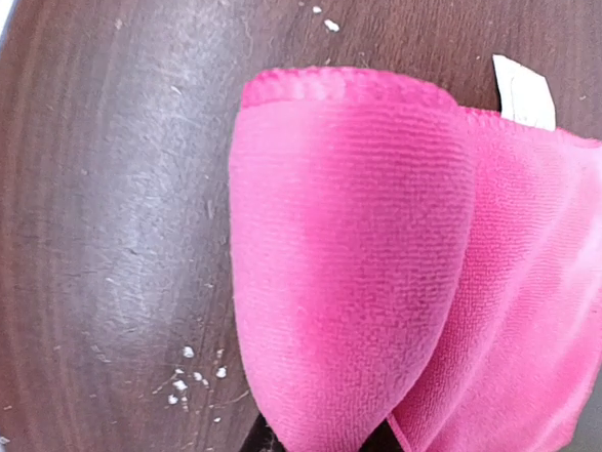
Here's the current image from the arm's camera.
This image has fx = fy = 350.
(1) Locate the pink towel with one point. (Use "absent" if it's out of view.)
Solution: (342, 255)
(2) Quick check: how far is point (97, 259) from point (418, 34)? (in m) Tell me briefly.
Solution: Somewhere around 0.128 metres.
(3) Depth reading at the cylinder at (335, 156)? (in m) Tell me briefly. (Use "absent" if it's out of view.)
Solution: absent
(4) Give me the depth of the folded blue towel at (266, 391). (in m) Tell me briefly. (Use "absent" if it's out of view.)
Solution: absent
